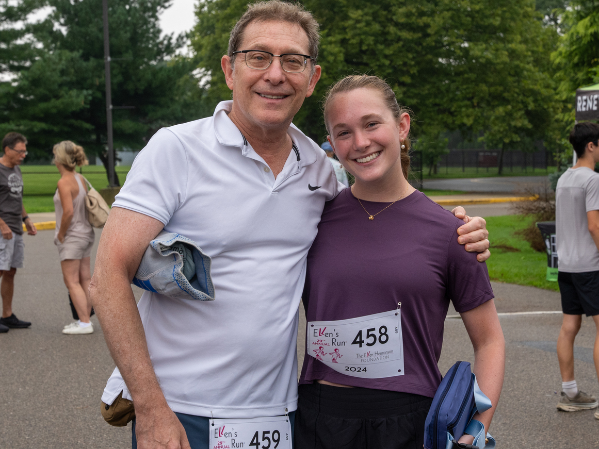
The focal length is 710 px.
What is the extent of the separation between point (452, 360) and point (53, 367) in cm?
348

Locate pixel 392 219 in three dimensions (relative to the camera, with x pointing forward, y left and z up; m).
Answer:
(2.12, -0.28, 0.02)

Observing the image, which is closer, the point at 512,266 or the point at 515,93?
the point at 512,266

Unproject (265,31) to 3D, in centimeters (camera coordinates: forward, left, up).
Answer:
(213, 10, 58)

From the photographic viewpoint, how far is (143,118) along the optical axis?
37623 mm

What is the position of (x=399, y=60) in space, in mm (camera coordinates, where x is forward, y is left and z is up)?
(28972, -4042, 6657)

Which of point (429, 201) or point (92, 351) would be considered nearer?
point (429, 201)

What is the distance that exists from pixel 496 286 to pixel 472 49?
20497 millimetres

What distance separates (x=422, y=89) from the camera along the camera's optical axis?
30.5 metres

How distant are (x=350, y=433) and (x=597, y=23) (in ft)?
71.6

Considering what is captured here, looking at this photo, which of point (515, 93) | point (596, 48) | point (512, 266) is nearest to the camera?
point (512, 266)

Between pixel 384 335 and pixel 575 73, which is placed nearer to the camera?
pixel 384 335

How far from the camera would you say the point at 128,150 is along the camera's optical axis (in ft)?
136

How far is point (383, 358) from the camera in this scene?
80.3 inches

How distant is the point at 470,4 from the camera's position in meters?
29.0

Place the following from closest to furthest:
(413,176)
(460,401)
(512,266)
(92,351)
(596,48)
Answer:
(460,401), (413,176), (92,351), (512,266), (596,48)

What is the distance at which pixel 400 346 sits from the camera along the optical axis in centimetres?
204

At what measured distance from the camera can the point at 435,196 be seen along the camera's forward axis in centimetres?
2918

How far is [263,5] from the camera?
2182mm

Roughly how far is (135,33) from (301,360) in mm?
32905

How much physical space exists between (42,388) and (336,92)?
4358 mm

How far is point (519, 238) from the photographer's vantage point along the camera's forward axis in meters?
15.0

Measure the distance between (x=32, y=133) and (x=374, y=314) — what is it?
1348 inches
